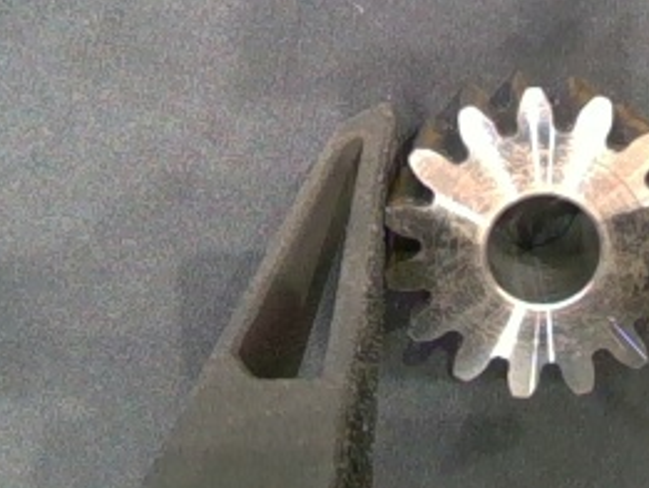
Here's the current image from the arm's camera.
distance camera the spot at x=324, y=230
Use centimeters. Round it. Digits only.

10

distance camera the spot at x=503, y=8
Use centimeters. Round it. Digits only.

11

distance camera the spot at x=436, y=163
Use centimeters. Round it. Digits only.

10

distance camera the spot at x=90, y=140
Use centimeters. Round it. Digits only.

13

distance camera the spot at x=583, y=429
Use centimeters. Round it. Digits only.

13

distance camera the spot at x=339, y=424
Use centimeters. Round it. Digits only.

7

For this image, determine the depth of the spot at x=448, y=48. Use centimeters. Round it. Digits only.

12

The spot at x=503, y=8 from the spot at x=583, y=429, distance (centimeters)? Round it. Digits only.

7

